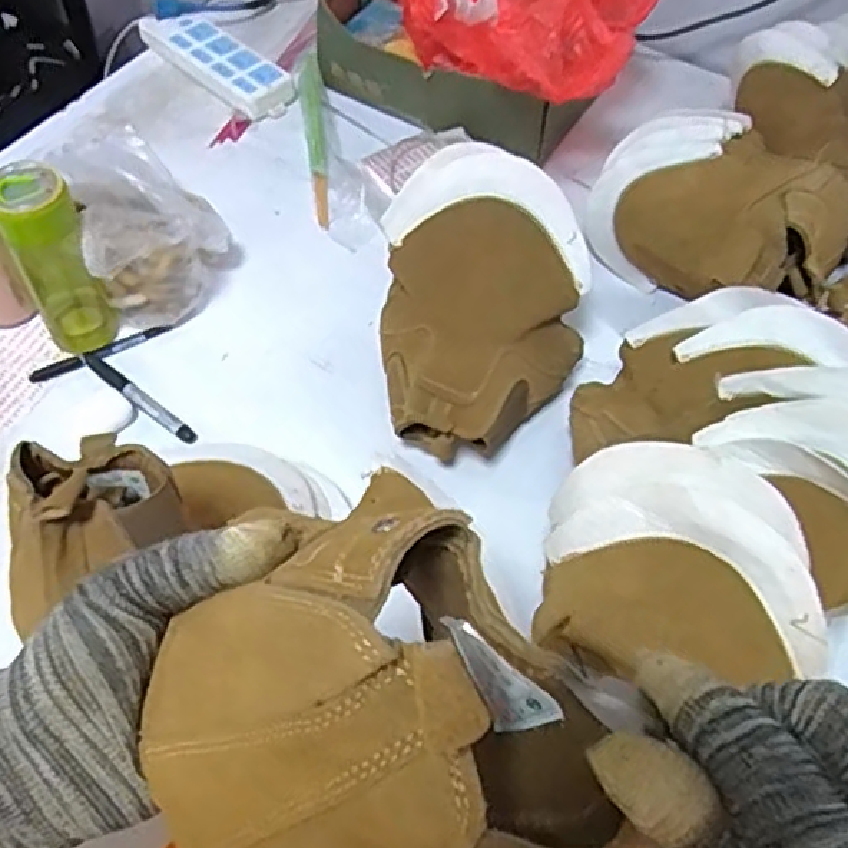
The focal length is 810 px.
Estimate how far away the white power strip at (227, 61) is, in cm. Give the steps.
Edges: (146, 17), (281, 110)
Real size ≈ 21.3 cm
Apparent size = sqrt((281 - 146)^2 + (110 - 17)^2) = 164 px
Distance = focal length * real size / apparent size = 810 * 21.3 / 164 = 105.2 cm
